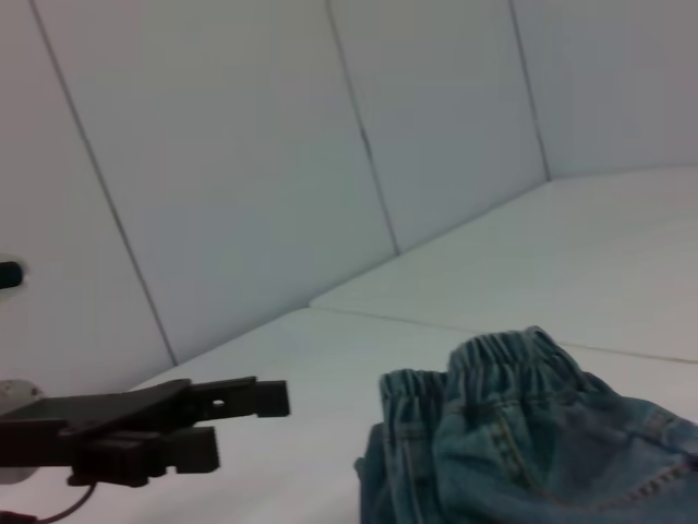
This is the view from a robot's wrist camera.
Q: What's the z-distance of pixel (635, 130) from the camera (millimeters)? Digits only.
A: 1055
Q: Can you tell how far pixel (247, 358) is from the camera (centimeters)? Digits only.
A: 81.2
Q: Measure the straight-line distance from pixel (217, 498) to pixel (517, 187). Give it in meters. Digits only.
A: 0.838
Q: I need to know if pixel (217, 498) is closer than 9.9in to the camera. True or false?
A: false
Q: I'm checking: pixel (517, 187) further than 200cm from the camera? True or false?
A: false
